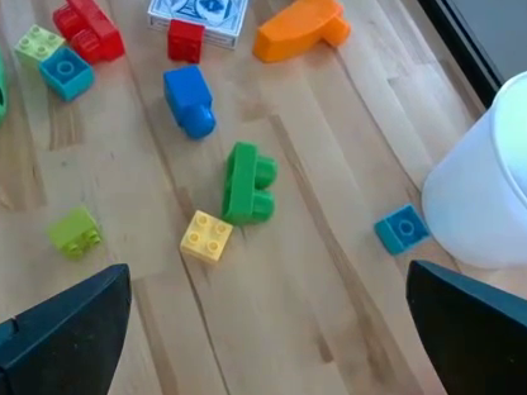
**Question:** Operator question: is the yellow brick at [205, 237] to the gripper's left in this view? Answer yes or no.
**Answer:** Yes.

**Question:** how far in front of the tool tip is the blue brick at [188, 99], along the approach
Give it in cm.
**Answer:** 26.9cm.

**Question:** How far forward until the jaws are level with the yellow brick at [205, 237], in cm?
**Answer:** 20.1cm.

**Question:** How much more must the gripper move forward for its fingers to be level with the green brick at [245, 184], in cm?
**Answer:** 22.4cm.

